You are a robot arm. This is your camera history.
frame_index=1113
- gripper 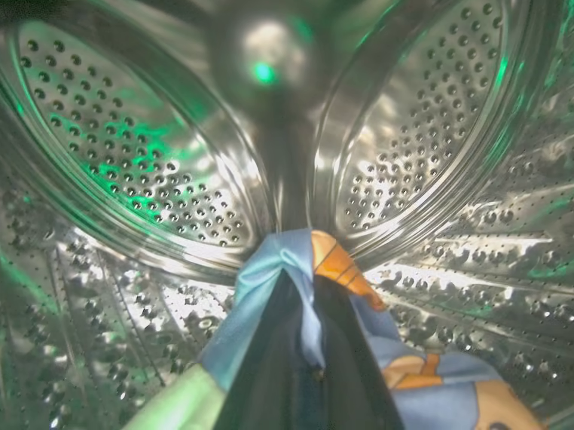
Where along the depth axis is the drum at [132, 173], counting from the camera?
It's about 0.341 m away.

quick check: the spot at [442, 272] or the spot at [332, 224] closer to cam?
Should be the spot at [442, 272].

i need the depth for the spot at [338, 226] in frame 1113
Somewhere near 0.360 m.

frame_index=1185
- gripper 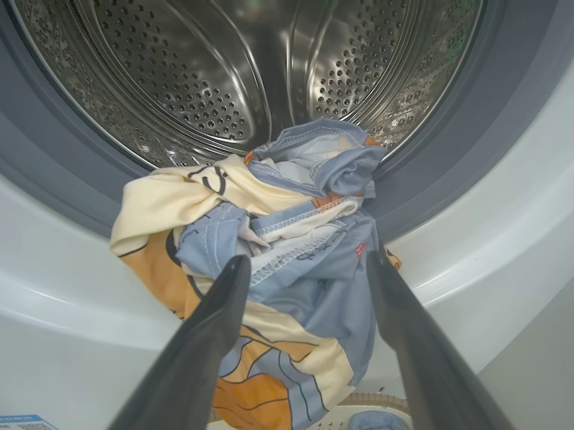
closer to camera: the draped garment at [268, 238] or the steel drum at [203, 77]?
The draped garment.

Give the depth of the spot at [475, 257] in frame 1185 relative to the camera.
Approximately 0.229 m.

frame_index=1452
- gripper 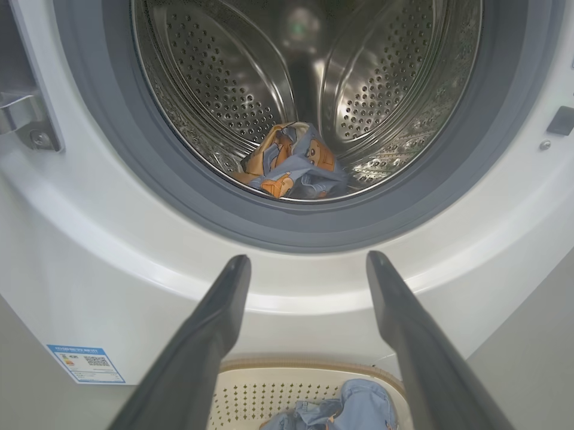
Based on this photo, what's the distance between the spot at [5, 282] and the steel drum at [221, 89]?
0.438 m or so.

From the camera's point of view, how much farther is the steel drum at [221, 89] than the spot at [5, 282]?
Roughly 0.286 m farther from the camera.

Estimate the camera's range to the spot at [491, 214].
Roughly 0.274 m from the viewpoint.

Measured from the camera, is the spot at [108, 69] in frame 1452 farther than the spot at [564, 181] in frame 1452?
No.

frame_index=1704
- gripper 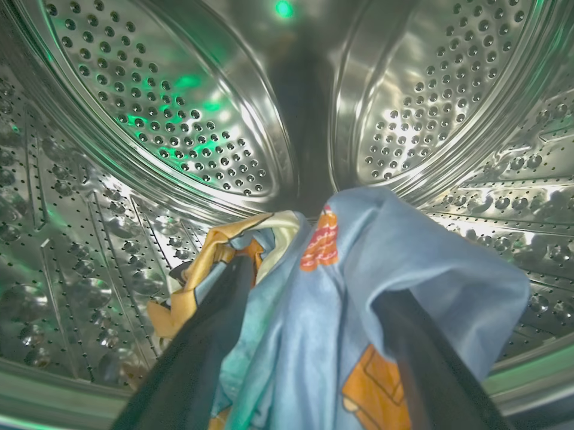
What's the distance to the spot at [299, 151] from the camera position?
It's roughly 0.340 m from the lens.

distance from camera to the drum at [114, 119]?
It's about 0.344 m away.

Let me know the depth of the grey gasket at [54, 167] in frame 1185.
0.160 m or so.

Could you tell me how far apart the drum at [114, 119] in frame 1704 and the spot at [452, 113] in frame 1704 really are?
I get 0.381 m.

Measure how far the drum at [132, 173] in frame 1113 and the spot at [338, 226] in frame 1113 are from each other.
approx 0.243 m

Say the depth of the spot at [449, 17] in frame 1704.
Estimated at 0.252 m.

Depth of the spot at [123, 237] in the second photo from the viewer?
Looks like 0.158 m.

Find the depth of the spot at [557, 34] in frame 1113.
Roughly 0.224 m.

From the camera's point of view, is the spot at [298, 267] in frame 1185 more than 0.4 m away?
No.

